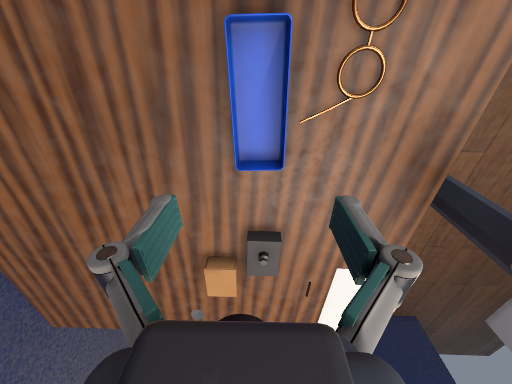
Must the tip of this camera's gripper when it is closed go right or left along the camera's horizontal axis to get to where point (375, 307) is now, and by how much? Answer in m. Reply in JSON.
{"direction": "right", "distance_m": 0.042}

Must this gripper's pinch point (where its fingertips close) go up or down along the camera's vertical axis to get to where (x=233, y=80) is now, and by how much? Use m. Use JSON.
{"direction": "up", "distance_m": 0.212}

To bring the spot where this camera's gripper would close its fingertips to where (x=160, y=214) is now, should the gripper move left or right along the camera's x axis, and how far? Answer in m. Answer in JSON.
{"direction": "left", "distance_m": 0.050}

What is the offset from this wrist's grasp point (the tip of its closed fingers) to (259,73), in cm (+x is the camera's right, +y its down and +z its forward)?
(0.7, -22.2, 24.2)

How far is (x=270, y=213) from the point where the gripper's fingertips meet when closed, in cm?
41.5

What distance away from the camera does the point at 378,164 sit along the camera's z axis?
470 millimetres

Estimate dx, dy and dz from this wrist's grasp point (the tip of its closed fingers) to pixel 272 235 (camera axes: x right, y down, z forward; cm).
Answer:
(4.4, 10.4, 42.9)

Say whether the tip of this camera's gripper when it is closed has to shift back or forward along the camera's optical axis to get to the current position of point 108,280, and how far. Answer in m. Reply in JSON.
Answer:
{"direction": "back", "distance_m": 0.048}

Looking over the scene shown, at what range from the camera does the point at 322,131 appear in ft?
1.422

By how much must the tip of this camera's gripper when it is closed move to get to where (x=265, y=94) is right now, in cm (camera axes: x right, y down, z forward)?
(1.8, -19.3, 26.0)

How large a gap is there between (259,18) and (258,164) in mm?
244

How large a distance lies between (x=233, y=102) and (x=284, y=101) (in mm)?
94

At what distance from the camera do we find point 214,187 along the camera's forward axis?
20.01 inches

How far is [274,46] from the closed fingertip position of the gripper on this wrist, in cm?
33.9

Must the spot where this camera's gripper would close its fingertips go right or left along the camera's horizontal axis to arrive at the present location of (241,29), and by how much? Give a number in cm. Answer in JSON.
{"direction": "left", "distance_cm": 2.3}

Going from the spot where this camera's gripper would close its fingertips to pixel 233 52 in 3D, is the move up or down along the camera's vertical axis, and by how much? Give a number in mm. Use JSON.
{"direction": "up", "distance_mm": 248}

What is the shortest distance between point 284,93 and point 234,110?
0.321ft

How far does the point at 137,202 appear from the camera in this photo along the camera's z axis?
53.5 cm

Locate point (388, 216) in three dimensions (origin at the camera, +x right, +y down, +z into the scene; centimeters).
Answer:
(34.0, 6.3, 54.6)

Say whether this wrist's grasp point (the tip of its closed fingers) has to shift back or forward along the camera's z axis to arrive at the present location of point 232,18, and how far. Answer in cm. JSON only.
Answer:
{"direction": "forward", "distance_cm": 18.4}
